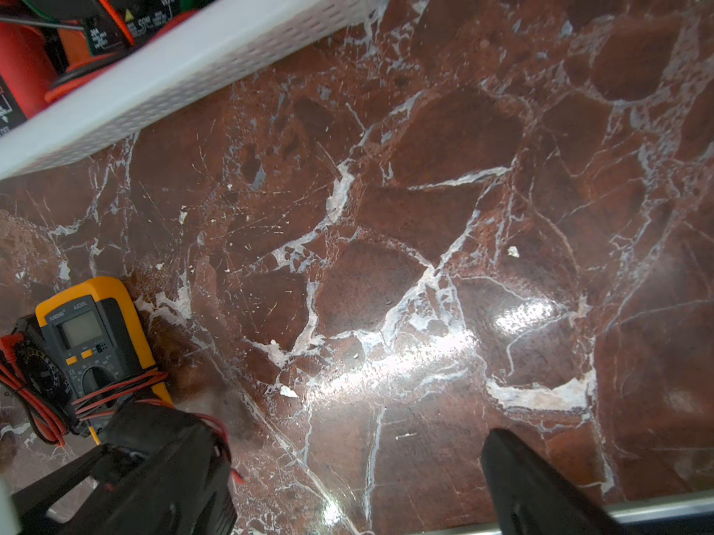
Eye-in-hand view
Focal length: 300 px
I need the actual distance from the yellow-cased multimeter at (x=96, y=334) to the basket at (x=157, y=88), not the on-screen one. Use centimetres. -> 23.4 centimetres
quick q: the spot at (x=618, y=34) under 9 centimetres from the cam? Write 1 for yes and 0 for no. -> 0
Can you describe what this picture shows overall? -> A glossy reddish-brown surface with white veins fills most of the view. A white plastic container holding red and black items is at the top left, and a yellow and grey meter with red wires is below it. Dark gripper fingers show at the bottom edge.
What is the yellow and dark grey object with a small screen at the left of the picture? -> A digital multimeter
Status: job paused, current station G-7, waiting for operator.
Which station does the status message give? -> The current station is G-7.
Is the spot at (x=605, y=389) or is the yellow-cased multimeter at (x=96, y=334) the farther one from the camera? -> The yellow-cased multimeter at (x=96, y=334)
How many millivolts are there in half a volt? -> 500 millivolts
Which is more close to camera, the basket at (x=157, y=88) or the spot at (x=325, y=302)? -> The basket at (x=157, y=88)
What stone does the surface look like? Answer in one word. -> Marble
